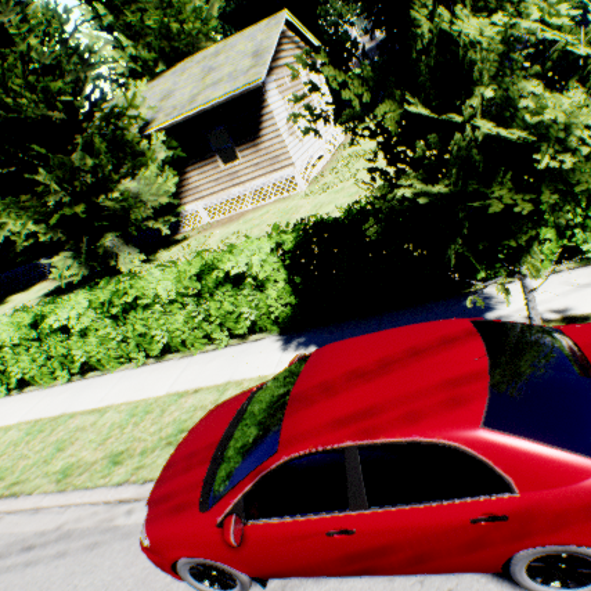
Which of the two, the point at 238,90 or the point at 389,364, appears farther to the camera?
the point at 238,90

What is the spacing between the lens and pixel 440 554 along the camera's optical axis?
311 cm

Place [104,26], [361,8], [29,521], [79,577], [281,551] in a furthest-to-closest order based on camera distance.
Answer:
1. [104,26]
2. [29,521]
3. [79,577]
4. [281,551]
5. [361,8]

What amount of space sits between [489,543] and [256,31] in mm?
22103

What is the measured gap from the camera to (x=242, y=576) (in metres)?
4.03

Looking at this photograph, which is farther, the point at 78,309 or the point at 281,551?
the point at 78,309

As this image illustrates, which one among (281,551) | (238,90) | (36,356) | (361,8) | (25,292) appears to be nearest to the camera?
(361,8)

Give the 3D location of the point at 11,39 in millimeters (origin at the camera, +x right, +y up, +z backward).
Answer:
(-9482, 8656, -16186)

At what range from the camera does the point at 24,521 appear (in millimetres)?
6934

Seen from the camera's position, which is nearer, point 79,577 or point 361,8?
point 361,8

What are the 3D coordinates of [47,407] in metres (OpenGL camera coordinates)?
(-5.19, -2.39, -9.95)

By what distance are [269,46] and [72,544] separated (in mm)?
17724

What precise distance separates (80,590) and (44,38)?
17544 millimetres

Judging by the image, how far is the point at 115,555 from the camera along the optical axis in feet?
18.0

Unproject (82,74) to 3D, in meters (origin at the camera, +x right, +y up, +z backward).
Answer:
(-7.54, 7.94, -16.89)

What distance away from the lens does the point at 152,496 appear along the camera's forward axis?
4.67 m

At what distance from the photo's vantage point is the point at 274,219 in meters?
16.7

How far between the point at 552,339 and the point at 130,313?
25.3ft

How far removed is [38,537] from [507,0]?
26.7ft

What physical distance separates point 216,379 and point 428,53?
20.1 feet

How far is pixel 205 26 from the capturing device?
2203 cm

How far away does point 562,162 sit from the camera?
3444 millimetres

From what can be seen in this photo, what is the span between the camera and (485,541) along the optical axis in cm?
292
